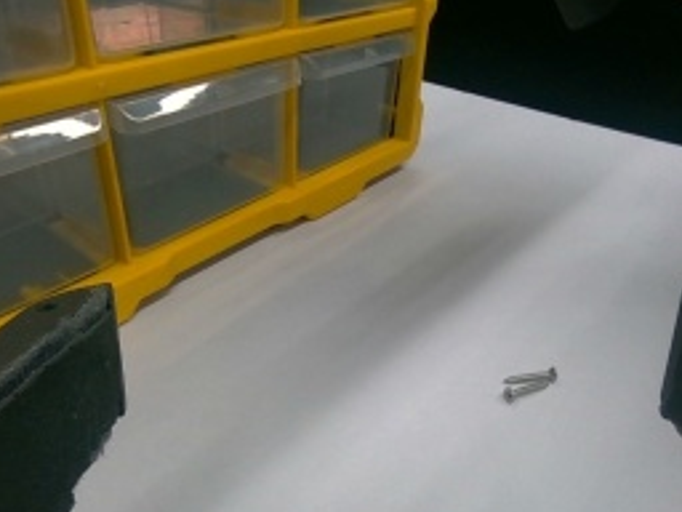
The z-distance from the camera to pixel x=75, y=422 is 3 inches.
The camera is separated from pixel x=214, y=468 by 9 inches.
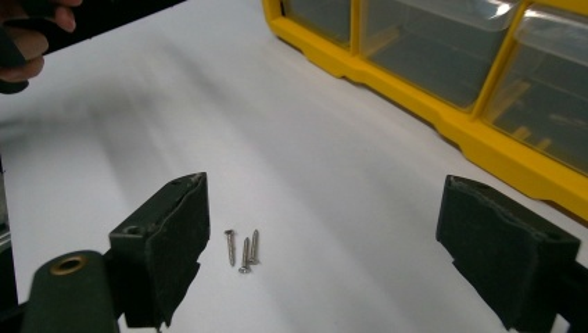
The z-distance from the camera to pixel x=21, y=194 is 10 inches.
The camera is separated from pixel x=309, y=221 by 8 inches.
